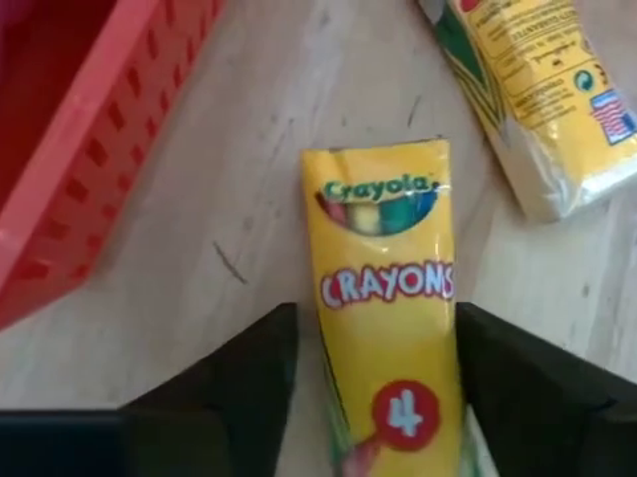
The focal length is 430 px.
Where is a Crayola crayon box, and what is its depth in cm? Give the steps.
Pixel: (388, 325)
Edges: (318, 319), (455, 307)
Size in pixels = √((455 - 318)² + (319 - 307)²) = 138 px
True size ≈ 2.9 cm
Depth = focal length × true size / size in pixels = 430 × 2.9 / 138 = 9.0 cm
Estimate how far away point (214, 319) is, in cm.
9.1
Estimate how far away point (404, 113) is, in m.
0.098
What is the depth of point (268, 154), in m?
0.093
